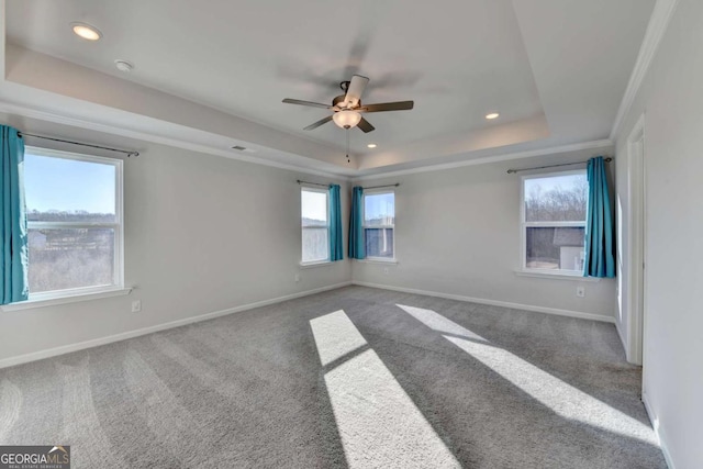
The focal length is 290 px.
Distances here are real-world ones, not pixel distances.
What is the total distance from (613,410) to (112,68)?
4871 millimetres

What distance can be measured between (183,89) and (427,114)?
2.80 m

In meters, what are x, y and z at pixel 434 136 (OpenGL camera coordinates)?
(1.32, 1.56, -4.65)

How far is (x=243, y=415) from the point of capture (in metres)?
2.02

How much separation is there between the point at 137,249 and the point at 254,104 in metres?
2.24

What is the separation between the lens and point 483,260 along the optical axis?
488 centimetres

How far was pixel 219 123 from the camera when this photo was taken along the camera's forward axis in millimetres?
3561

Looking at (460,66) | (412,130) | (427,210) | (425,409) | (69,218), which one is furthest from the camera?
(427,210)

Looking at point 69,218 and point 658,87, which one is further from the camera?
point 69,218

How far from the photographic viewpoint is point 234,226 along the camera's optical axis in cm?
451

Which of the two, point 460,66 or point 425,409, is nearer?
point 425,409

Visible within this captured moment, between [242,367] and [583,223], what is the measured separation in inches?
182

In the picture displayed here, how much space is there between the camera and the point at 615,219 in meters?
3.65

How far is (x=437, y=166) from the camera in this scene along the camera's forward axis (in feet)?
17.4

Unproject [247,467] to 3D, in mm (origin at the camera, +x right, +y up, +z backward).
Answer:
(-564, -1264, -1582)

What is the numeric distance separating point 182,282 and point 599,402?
4.51 metres

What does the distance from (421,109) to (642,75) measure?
6.36 feet

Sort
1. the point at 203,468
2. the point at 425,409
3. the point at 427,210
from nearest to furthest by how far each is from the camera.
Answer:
the point at 203,468, the point at 425,409, the point at 427,210

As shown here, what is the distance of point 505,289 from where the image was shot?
469cm

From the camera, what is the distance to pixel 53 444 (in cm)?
175

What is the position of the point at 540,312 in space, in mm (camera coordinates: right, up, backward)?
(2807, -1155, -4316)

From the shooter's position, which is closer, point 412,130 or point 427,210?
point 412,130

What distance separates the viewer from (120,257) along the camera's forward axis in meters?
3.43
